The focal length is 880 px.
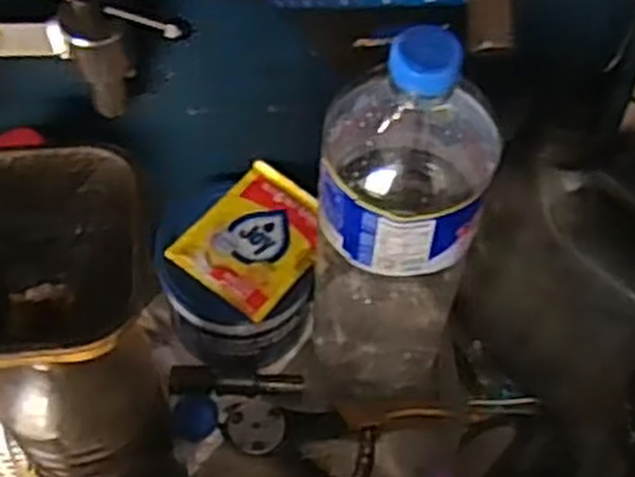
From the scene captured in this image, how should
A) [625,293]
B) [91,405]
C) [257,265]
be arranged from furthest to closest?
[257,265] > [625,293] > [91,405]

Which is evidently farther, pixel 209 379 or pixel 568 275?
pixel 209 379

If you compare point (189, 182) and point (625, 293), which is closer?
point (625, 293)

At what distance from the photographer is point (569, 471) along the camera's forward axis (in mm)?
596

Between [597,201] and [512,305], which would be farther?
[512,305]

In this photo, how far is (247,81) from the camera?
0.545 m

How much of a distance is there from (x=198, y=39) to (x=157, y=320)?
213 mm

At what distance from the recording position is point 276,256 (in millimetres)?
569

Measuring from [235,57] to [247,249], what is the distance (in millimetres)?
122

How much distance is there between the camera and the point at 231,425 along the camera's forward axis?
59.6cm

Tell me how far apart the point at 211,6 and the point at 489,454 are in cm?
34.8

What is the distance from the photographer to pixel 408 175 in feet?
1.413

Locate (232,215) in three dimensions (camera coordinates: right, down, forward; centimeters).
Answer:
(-5.7, -1.6, 58.5)

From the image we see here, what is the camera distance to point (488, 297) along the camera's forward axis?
609 mm

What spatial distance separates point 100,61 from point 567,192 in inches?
10.75

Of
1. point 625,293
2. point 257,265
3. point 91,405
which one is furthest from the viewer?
point 257,265

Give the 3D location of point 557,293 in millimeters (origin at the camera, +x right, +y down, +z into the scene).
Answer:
(145, 33, 534)

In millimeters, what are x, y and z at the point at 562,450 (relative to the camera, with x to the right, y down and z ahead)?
(167, 145, 605)

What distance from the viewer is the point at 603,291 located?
0.505 m

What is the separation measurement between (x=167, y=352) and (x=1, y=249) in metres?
0.291

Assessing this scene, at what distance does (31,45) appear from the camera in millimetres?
458

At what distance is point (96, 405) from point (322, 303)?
275 mm

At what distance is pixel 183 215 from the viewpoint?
583mm
